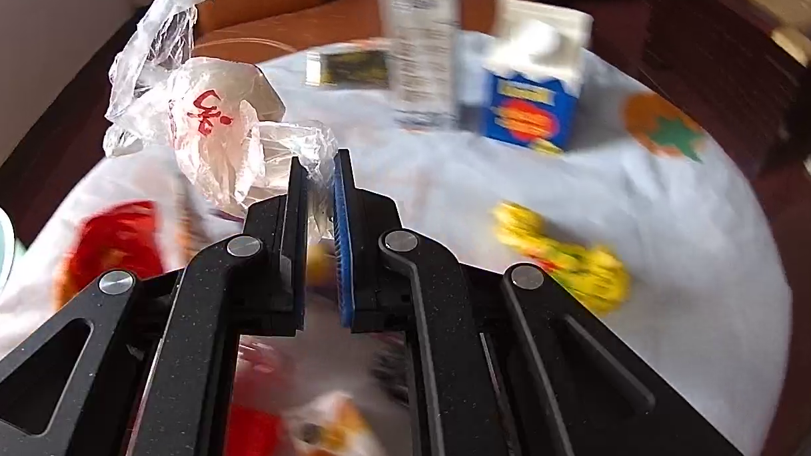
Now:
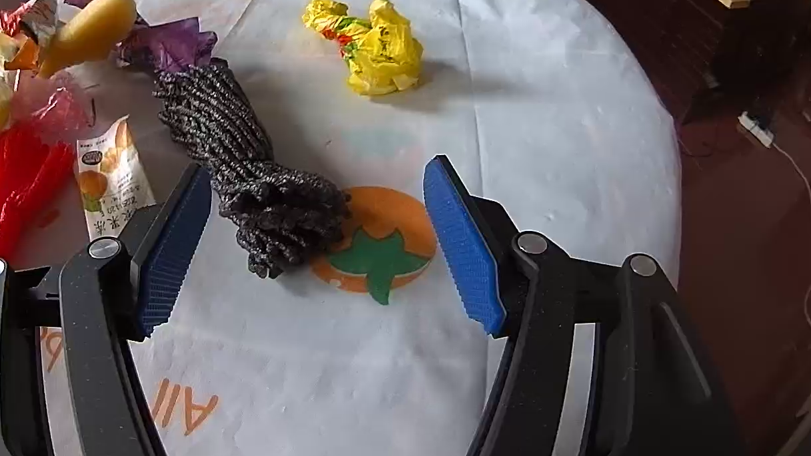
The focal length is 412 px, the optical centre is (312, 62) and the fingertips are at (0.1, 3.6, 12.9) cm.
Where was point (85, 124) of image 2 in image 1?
[283, 385]
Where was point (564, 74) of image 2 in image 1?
[724, 270]
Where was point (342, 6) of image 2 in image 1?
[540, 220]
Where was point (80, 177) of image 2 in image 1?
out of view
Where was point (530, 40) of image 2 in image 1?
[695, 228]
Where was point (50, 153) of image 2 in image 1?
[257, 426]
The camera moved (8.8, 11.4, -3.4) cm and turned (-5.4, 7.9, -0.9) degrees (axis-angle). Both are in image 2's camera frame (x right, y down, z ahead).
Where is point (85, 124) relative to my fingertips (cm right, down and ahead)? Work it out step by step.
In image 1: (283, 385)
Lens distortion: too large to triangulate
Depth by eye ~ 21.0 cm
Right of the camera ~ -13.1 cm
Down from the camera ~ 3.6 cm
Offset = (right, down, depth) - fingertips = (-13.1, 3.6, 21.0) - (0.1, 3.6, 12.9) = (-13.2, 0.0, 8.1) cm
Between the fingers? no
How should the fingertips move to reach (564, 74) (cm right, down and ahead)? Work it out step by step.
In image 1: (724, 270)
Lens distortion: too large to triangulate
Depth by eye ~ 21.3 cm
Right of the camera ~ 15.1 cm
Down from the camera ~ 0.7 cm
Offset = (right, down, depth) - fingertips = (15.1, 0.7, 21.3) - (0.1, 3.6, 12.9) = (15.0, -2.9, 8.4) cm
Between the fingers? no
